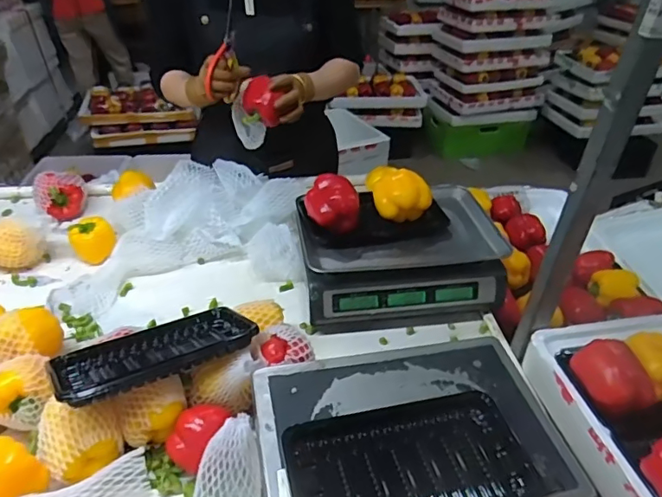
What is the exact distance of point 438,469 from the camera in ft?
1.768

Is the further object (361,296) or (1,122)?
(1,122)

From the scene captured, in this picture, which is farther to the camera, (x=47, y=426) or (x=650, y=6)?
(x=47, y=426)

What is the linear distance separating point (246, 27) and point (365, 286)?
0.582 m

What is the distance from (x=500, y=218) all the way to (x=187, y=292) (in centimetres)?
75.2

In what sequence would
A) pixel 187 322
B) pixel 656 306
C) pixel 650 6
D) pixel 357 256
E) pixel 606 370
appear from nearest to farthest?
pixel 650 6 < pixel 606 370 < pixel 187 322 < pixel 357 256 < pixel 656 306

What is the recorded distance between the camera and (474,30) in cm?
263.4

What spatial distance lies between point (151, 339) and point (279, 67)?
63.3cm

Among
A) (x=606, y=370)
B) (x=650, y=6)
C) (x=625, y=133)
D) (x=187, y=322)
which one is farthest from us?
(x=187, y=322)

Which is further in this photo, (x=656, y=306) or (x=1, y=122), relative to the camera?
(x=1, y=122)

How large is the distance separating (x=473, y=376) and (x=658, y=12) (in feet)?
1.439

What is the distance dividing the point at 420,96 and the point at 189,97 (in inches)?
80.31

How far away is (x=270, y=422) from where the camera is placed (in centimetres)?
57.2

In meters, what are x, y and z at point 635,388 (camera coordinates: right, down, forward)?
(0.377, 0.173, 0.639)

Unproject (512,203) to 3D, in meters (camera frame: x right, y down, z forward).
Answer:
(0.444, -0.109, 1.262)

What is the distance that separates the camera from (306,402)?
0.600 m

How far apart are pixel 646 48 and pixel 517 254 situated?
1.973ft

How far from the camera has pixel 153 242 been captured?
92.0cm

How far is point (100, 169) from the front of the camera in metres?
2.459

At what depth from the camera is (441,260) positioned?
0.818m

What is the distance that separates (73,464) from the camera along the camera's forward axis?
0.587m

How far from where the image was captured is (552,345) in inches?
28.55

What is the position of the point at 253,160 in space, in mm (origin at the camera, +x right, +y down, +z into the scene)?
(-172, -194, 1140)
